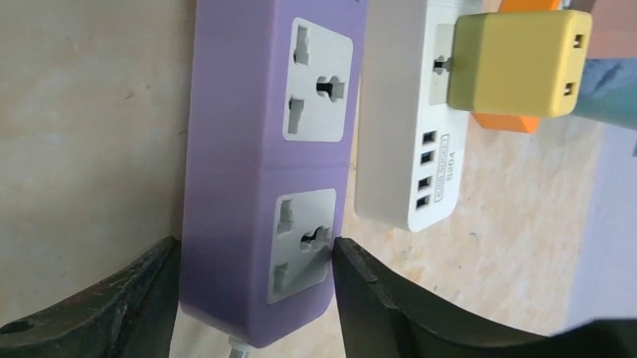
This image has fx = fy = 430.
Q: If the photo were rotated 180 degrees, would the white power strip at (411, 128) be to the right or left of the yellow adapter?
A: right
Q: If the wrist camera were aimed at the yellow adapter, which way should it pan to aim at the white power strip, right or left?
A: left
